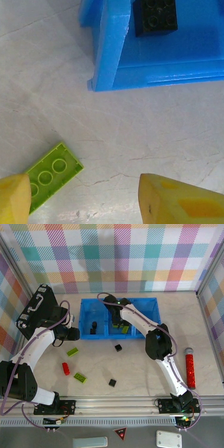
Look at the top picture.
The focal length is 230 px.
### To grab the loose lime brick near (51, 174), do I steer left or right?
Left, as far as I can tell.

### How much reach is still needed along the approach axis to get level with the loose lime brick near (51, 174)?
8.5 cm from the fingertips.

